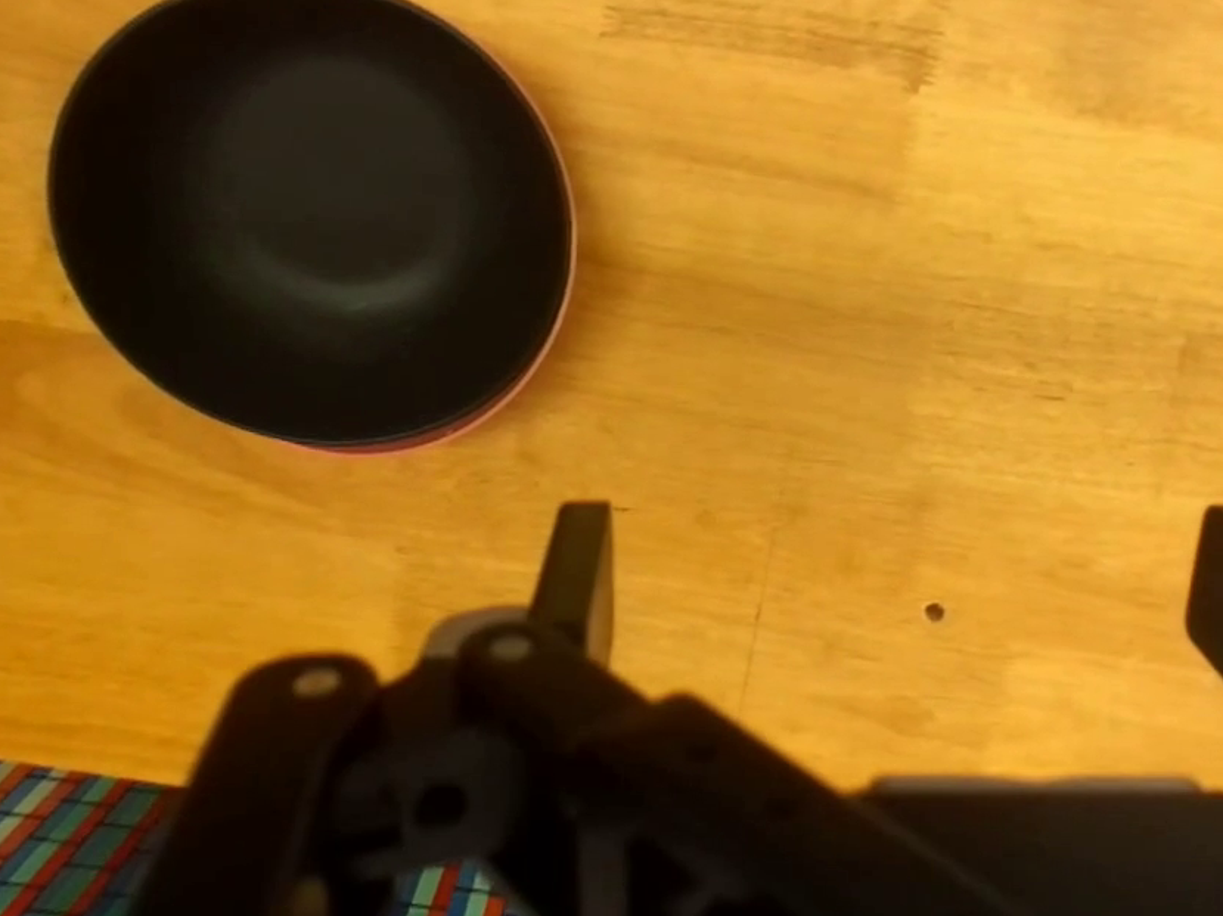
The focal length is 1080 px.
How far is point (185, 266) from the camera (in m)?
0.442
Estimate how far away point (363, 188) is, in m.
0.448
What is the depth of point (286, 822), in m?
0.088
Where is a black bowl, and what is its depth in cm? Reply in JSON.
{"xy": [320, 185], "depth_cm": 44.7}
